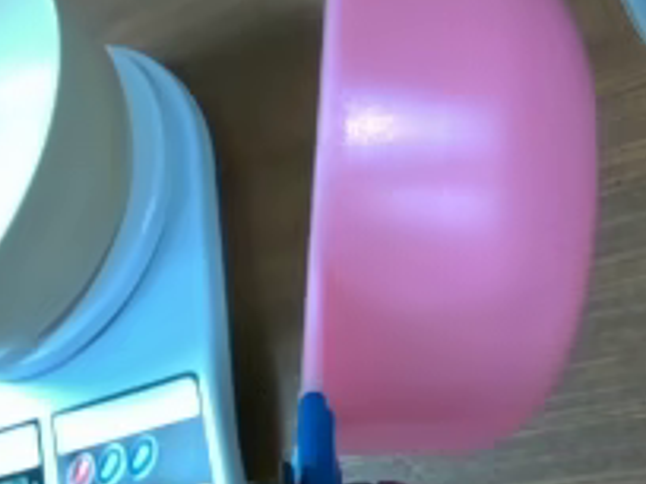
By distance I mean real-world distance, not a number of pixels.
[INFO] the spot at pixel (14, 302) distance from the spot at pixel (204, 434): 77 millimetres
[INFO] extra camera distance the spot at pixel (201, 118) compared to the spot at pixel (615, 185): 78 millimetres
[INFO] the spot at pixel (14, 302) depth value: 332 millimetres
